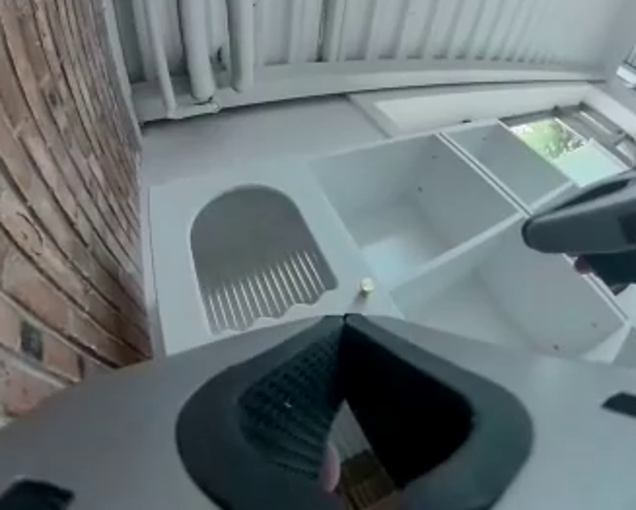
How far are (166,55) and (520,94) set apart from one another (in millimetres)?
2655

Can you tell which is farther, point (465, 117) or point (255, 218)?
point (465, 117)

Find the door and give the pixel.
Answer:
(253, 254)

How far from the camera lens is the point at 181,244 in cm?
44.3

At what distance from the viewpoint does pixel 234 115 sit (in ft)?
4.06

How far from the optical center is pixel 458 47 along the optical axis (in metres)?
1.63

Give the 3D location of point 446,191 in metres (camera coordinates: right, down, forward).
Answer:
(0.349, -0.162, 0.737)

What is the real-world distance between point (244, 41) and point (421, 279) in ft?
3.04

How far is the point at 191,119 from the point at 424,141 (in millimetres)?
1048

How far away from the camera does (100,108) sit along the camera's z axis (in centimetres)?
58.2

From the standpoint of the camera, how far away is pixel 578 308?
1.623 feet

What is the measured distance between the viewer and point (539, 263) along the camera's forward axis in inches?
21.64

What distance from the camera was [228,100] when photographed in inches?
46.06

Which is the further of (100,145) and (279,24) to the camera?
(279,24)

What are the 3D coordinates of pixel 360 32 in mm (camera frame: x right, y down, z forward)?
(225, -1229, 1306)

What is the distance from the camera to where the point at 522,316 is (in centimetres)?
64.4

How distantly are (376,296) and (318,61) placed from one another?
1490 millimetres

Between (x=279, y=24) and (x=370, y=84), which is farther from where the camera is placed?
(x=370, y=84)
